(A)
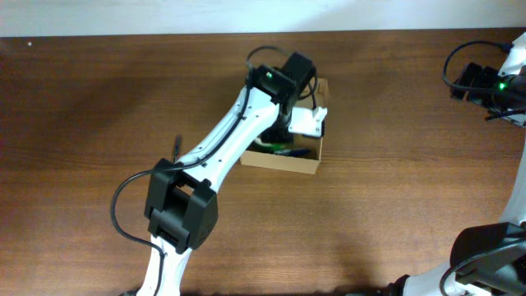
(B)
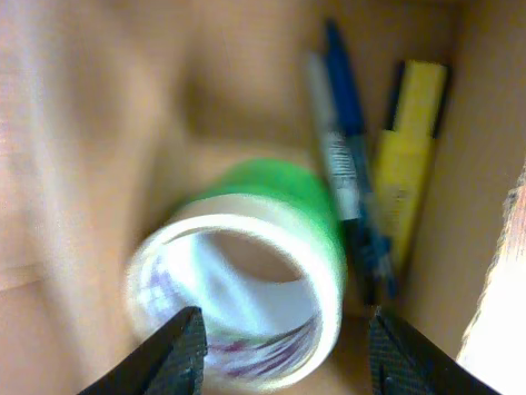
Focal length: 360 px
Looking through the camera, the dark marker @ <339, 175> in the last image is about 18.4 cm away.
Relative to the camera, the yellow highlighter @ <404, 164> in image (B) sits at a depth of 17.5 cm.
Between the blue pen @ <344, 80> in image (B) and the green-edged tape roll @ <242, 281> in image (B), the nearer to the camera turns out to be the blue pen.
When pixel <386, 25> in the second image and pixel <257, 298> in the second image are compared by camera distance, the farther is pixel <257, 298> in the second image.
